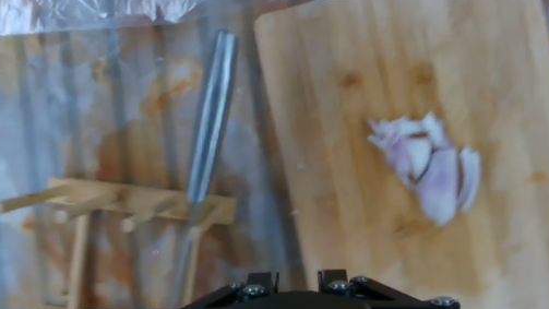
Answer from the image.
1. What is the distance between the camera and the spot at column 128, row 281? Give it in cm. Digits only.
44.2
2. Tell me how far into the scene the spot at column 321, row 139 sits, measured from the camera. Give it in cm. Digits only.
41.0
3. Determine the distance from the spot at column 62, row 146 to the spot at column 207, row 288. Give it in cm. Digits only.
17.7
4. Report the point-to-point distance between the spot at column 403, row 116 and the spot at column 395, row 36. Give it in cm. Digits only.
6.6
